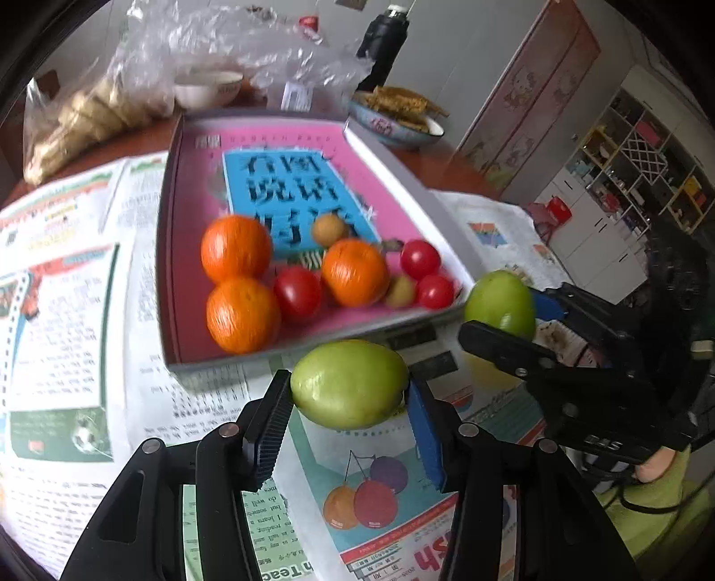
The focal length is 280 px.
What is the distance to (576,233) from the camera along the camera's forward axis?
6.988ft

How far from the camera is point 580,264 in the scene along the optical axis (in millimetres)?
2172

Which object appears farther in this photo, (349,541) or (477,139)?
(477,139)

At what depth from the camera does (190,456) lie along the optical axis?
6.6 cm

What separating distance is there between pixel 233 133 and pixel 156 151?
99mm

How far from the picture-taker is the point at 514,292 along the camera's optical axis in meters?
0.130

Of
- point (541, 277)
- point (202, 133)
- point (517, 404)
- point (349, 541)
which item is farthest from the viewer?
point (541, 277)

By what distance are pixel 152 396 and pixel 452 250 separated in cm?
25.1

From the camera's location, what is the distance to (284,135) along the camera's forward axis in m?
0.288

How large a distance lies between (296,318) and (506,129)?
2.113 metres

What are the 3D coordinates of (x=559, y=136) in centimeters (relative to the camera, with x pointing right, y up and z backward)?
(186.6, 151.9, -159.8)

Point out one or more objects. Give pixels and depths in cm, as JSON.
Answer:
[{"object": "green fruit", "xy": [349, 385], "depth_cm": 10.2}]

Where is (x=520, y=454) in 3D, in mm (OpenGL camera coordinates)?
(53, -47, -66)

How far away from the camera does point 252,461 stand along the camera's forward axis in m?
0.068

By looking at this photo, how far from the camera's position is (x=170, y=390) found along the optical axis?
12.3 centimetres

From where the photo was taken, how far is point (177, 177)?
7.70 inches

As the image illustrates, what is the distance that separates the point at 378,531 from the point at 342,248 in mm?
166

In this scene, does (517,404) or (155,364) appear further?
(517,404)
